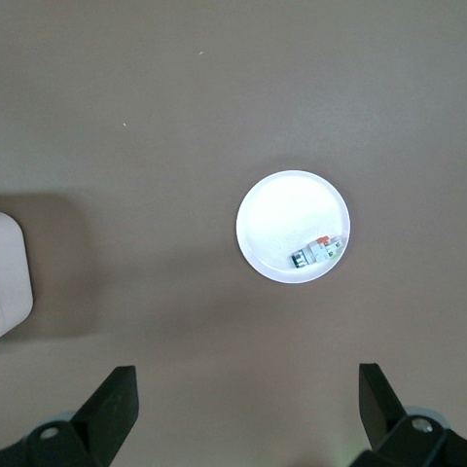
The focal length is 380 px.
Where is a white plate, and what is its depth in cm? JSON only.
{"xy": [293, 208], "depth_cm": 62.0}
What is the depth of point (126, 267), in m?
0.64
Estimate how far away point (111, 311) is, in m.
0.65
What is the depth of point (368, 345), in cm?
65.8
